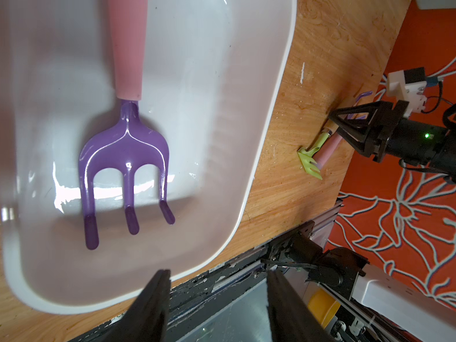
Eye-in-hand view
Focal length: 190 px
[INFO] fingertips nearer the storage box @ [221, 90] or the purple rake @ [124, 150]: the purple rake
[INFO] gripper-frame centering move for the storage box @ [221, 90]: right 0.6 cm, up 6.4 cm
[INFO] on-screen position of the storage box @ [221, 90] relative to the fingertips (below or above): above
